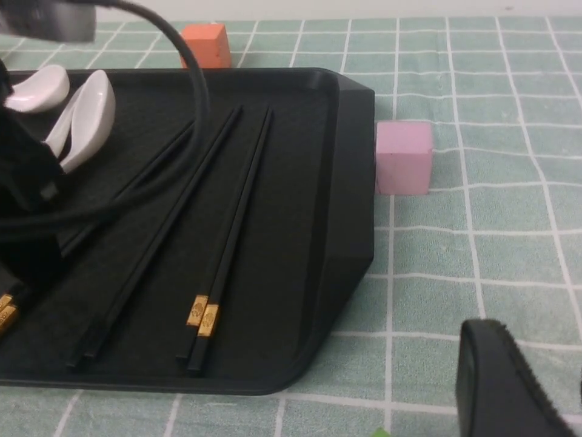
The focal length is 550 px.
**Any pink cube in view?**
Yes.

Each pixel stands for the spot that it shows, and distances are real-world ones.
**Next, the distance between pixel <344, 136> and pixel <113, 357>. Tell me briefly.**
Estimated: 19.8 cm.

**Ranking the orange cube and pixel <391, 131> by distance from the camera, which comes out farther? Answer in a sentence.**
It's the orange cube.

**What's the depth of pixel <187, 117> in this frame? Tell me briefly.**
Roughly 46.4 cm from the viewpoint.

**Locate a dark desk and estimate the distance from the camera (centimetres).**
I can't find the dark desk in this picture.

